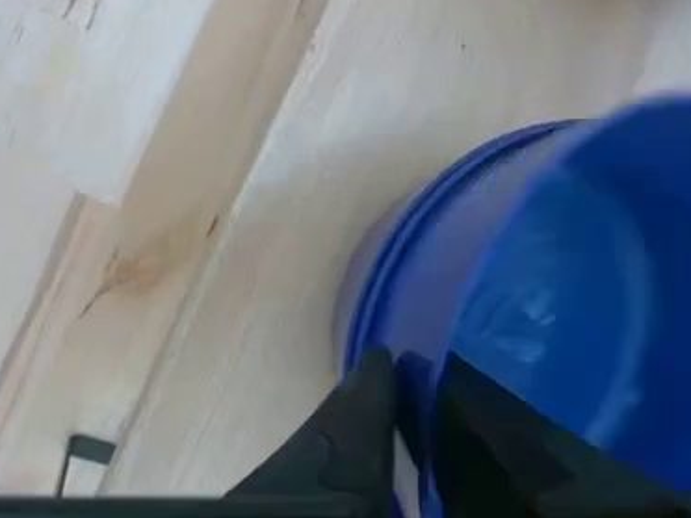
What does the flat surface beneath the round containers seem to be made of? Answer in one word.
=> Wood
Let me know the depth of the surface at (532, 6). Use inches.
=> Somewhere near 7.3 inches.
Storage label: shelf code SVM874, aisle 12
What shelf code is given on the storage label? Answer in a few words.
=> SVM874
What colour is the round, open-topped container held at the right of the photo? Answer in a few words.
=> Blue
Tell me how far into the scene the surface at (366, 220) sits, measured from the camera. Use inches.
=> That's 6.8 inches.
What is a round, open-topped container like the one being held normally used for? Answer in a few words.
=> Holding food or drink
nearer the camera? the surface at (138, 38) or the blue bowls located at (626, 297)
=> Closer: the blue bowls located at (626, 297)
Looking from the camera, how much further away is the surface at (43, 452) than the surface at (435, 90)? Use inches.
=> Just about 4.4 inches.
